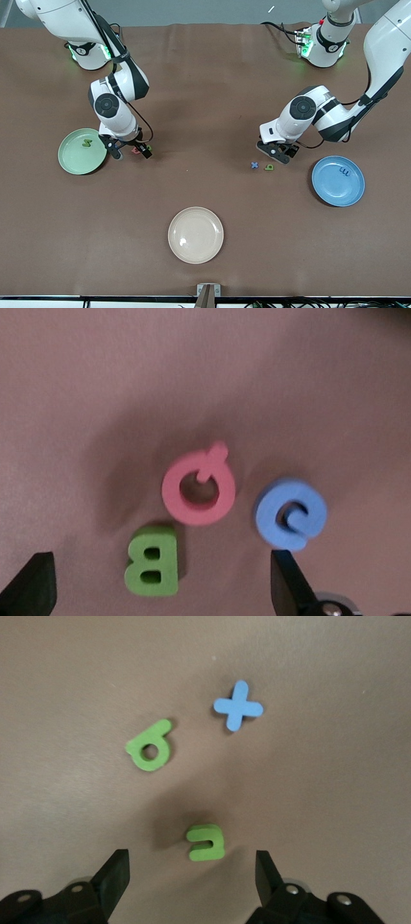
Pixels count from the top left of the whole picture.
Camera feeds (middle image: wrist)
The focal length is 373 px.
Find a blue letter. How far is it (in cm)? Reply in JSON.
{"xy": [291, 514], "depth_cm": 16.9}
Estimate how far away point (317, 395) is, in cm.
16.6
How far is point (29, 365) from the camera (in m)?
0.164
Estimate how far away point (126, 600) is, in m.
0.183
